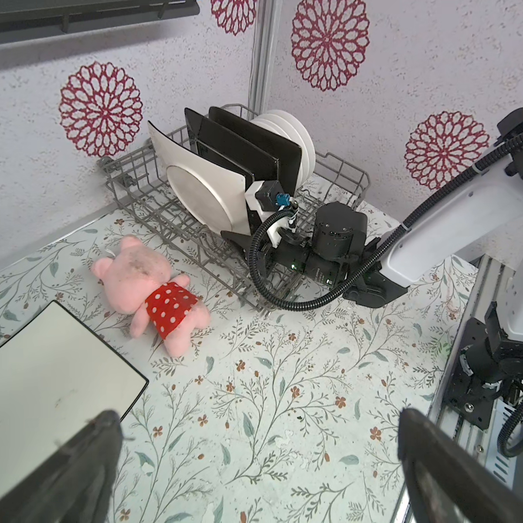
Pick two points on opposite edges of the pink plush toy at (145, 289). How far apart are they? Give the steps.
Physical size ≈ 17.4 cm
Endpoints: (116, 256), (190, 340)
Size in the image = √((190 - 116)² + (340 - 256)²) = 112 px
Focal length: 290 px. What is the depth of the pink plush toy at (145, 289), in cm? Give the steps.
Depth = focal length · physical size / size in the image = 290 · 17.4 / 112 = 45.1 cm
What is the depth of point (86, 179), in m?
0.62
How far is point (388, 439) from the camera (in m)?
0.45
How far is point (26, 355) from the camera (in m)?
0.45
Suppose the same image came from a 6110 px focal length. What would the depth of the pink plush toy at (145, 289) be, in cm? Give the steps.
Depth = focal length · physical size / size in the image = 6110 · 17.4 / 112 = 949.2 cm
